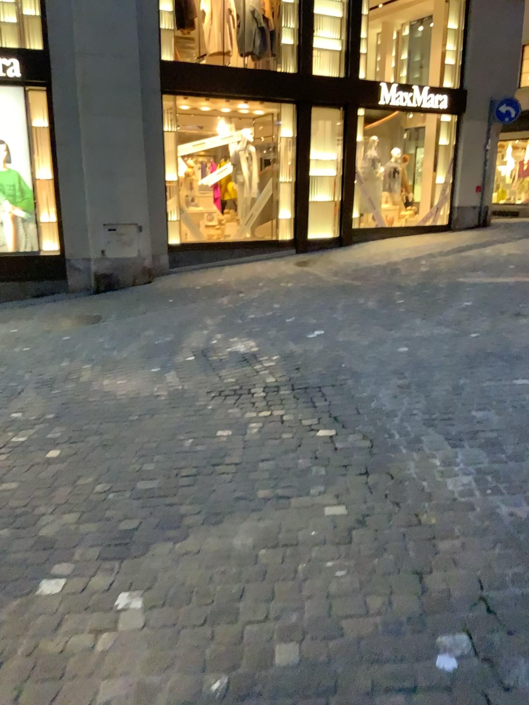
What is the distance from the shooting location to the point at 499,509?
2.44m

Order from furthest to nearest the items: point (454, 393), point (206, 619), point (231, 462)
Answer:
point (454, 393) → point (231, 462) → point (206, 619)

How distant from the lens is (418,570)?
2.08m

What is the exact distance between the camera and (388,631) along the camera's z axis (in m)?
1.79

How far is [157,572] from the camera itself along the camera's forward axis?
217cm

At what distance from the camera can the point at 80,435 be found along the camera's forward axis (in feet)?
12.1

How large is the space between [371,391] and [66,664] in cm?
276

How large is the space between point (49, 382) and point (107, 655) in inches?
138

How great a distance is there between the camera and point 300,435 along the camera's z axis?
341cm

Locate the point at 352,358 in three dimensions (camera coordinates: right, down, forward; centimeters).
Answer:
(75, 11, 491)

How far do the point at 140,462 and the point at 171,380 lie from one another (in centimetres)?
161

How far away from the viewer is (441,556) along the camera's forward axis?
2152 mm

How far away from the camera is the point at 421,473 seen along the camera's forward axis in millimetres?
2805

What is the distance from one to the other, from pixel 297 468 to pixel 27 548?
4.23 ft

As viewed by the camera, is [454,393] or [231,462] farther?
[454,393]

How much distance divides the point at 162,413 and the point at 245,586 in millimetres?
2082

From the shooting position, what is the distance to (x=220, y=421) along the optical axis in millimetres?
3752

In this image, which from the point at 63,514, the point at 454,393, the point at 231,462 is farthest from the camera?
the point at 454,393

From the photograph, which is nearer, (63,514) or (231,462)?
(63,514)

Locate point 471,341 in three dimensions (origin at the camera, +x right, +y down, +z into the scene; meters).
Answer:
(1.77, -0.03, 4.99)

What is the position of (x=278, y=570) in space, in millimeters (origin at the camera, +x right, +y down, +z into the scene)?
(54, 820, 2137)

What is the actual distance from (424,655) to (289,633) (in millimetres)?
401
